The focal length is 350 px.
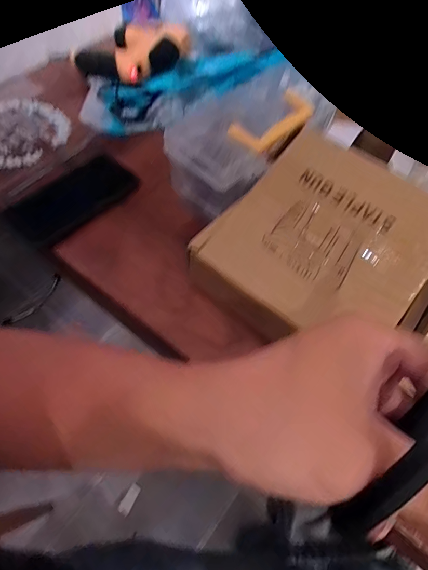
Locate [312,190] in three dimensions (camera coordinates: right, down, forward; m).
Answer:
(0.097, -0.094, 0.342)

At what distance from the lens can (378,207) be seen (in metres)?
0.326

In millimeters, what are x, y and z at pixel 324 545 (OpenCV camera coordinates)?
(123, 291, 387)

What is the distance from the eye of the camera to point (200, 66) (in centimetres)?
63.0

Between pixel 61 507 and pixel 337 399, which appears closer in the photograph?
pixel 337 399

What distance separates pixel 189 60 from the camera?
61.5 centimetres

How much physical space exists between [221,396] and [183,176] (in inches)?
13.13

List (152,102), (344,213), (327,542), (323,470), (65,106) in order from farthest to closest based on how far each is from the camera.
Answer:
1. (65,106)
2. (152,102)
3. (327,542)
4. (344,213)
5. (323,470)

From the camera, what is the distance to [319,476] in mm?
132

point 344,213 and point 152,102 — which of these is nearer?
point 344,213

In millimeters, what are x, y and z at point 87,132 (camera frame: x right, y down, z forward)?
(-190, -230, 521)

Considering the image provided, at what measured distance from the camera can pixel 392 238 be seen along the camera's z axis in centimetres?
31.2

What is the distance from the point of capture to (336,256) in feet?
1.039

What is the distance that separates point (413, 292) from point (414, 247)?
0.139 feet

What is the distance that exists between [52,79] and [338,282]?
60.0 cm

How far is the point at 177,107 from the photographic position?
0.532 m

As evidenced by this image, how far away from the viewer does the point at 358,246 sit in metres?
0.315

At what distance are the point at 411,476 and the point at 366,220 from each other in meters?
0.255

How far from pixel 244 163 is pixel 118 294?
0.196m

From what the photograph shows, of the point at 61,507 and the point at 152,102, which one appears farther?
the point at 61,507

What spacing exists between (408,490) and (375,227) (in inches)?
9.86

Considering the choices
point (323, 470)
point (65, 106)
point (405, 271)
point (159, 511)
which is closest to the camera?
point (323, 470)

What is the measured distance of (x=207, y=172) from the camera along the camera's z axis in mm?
373
